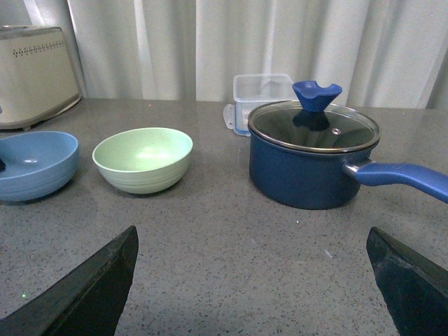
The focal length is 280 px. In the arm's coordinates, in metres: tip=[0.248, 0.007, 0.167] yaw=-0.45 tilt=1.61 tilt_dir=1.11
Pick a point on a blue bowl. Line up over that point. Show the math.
Blue bowl: at (35, 164)
Going straight down, the gripper lands: below the image
Error right in the image ≈ -0.300 m
Error up in the image ≈ 0.301 m
Image right, in the arm's axes = (cos(yaw), sin(yaw)) = (cos(-0.45), sin(-0.45)) = (0.900, -0.435)
Image up, in the arm's axes = (-sin(yaw), cos(yaw)) = (0.435, 0.900)
Move = error right × image right + error up × image up = -0.300 × (0.900, -0.435) + 0.301 × (0.435, 0.900) = (-0.139, 0.401) m
Goal = tip + move = (0.248, 0.007) + (-0.139, 0.401) = (0.109, 0.408) m
Length of the move = √((-0.139)² + 0.401²) = 0.424 m
Lined up before the move (within 0.02 m)? 0.424 ≥ 0.02, so no
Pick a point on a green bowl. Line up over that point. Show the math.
Green bowl: at (143, 159)
Going straight down, the gripper lands: below the image
Error right in the image ≈ -0.134 m
Error up in the image ≈ 0.309 m
Image right, in the arm's axes = (cos(yaw), sin(yaw)) = (cos(-0.45), sin(-0.45)) = (0.900, -0.435)
Image up, in the arm's axes = (-sin(yaw), cos(yaw)) = (0.435, 0.900)
Move = error right × image right + error up × image up = -0.134 × (0.900, -0.435) + 0.309 × (0.435, 0.900) = (0.014, 0.336) m
Goal = tip + move = (0.248, 0.007) + (0.014, 0.336) = (0.262, 0.343) m
Length of the move = √(0.014² + 0.336²) = 0.336 m
Lined up before the move (within 0.02 m)? 0.336 ≥ 0.02, so no
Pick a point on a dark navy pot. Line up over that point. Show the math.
Dark navy pot: at (311, 155)
Going straight down, the gripper lands: below the image
Error right in the image ≈ 0.084 m
Error up in the image ≈ 0.194 m
Image right, in the arm's axes = (cos(yaw), sin(yaw)) = (cos(-0.45), sin(-0.45)) = (0.900, -0.435)
Image up, in the arm's axes = (-sin(yaw), cos(yaw)) = (0.435, 0.900)
Move = error right × image right + error up × image up = 0.084 × (0.900, -0.435) + 0.194 × (0.435, 0.900) = (0.160, 0.138) m
Goal = tip + move = (0.248, 0.007) + (0.160, 0.138) = (0.408, 0.145) m
Length of the move = √(0.160² + 0.138²) = 0.211 m
Lined up before the move (within 0.02 m)? 0.211 ≥ 0.02, so no
